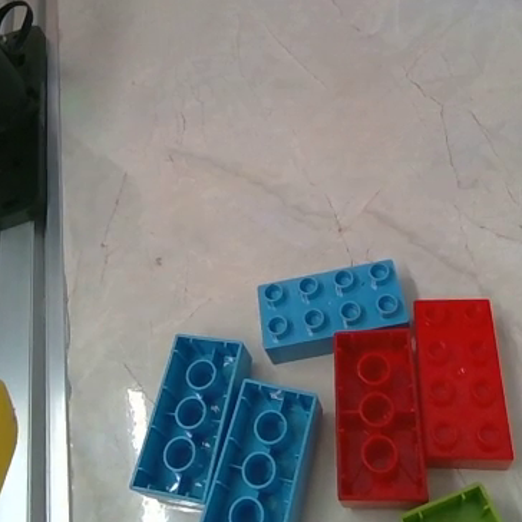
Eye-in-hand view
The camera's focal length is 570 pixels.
Q: If columns are counted from the image's left edge, is the red lego at (x=377, y=429)'s column number minus the small light blue lego at (x=205, y=370)'s negative or positive?
A: positive
Q: Should a gripper that must stay clear of the light blue brick at (x=255, y=499) avoid moving left from the red lego at (x=377, y=429), as seen by the camera?
A: yes
